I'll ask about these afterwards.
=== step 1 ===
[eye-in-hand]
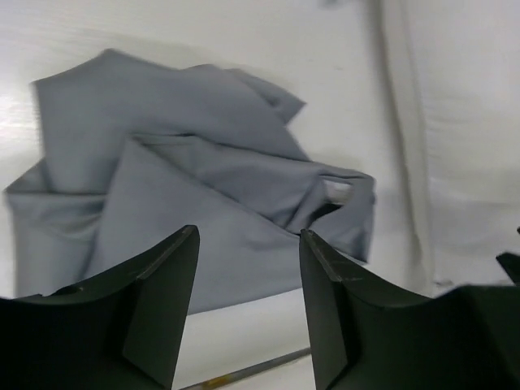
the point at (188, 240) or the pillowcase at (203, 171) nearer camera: point at (188, 240)
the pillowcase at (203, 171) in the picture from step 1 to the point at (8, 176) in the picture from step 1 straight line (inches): 7.2
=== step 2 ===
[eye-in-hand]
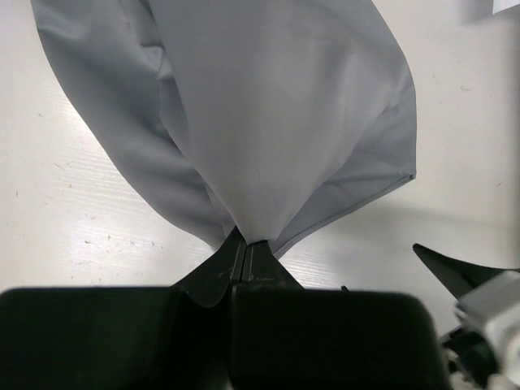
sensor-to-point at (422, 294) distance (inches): 18.6
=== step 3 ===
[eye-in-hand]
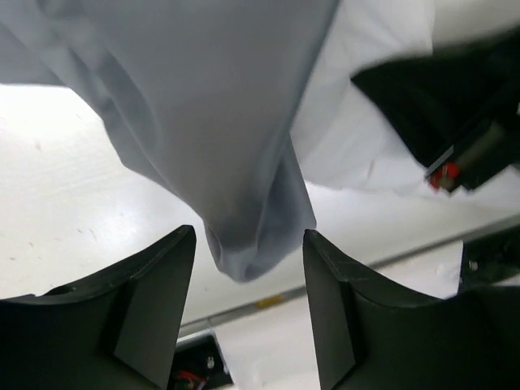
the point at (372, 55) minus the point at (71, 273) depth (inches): -7.0
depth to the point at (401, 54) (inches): 7.1
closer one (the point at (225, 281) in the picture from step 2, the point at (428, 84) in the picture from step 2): point at (225, 281) in the picture from step 2
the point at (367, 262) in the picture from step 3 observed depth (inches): 18.7
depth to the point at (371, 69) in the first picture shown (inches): 18.0
